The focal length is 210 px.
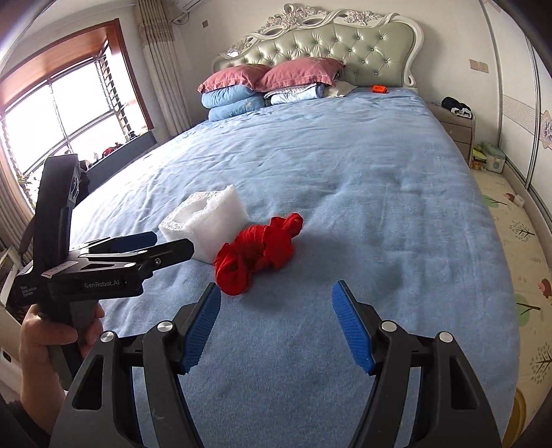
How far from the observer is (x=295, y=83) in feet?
4.03

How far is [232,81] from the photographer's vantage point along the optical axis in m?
1.38

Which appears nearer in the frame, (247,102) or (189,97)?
(247,102)

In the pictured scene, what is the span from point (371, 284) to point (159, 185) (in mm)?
624

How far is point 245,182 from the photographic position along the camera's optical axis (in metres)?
0.40

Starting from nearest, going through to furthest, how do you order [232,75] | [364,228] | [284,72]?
[364,228], [284,72], [232,75]

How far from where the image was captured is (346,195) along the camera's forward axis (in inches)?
11.02

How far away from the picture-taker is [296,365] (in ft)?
0.43

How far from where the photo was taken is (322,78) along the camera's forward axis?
1.10 metres

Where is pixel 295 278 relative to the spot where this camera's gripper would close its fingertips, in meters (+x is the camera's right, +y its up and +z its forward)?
(0.018, -0.007, 0.066)

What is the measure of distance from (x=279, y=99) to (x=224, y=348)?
163.9cm

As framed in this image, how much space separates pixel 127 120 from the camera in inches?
79.22

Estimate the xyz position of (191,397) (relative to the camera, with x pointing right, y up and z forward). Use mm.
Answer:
(-65, -130, 118)

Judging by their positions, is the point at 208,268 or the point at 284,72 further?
the point at 284,72

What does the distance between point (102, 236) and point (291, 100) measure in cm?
142.6

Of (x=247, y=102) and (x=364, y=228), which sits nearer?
(x=364, y=228)

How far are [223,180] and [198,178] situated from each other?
0.11 metres

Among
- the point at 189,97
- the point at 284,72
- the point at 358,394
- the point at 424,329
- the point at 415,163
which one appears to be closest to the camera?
the point at 358,394

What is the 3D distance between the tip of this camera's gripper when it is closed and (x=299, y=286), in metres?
0.06

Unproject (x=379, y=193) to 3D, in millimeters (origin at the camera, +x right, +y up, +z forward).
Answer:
(147, 54, 269)

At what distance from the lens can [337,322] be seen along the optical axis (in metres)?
0.15

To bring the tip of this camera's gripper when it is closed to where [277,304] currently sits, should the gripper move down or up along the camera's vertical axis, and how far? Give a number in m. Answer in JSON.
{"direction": "down", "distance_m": 0.027}

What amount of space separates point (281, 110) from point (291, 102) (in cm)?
31.2

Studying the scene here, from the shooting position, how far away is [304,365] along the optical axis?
0.13 m

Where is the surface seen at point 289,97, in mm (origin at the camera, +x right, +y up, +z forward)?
(107, 980, 1322)

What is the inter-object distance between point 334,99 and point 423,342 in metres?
1.34

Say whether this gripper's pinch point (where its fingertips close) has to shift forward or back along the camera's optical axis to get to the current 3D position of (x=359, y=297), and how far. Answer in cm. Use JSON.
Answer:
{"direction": "forward", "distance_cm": 3.4}
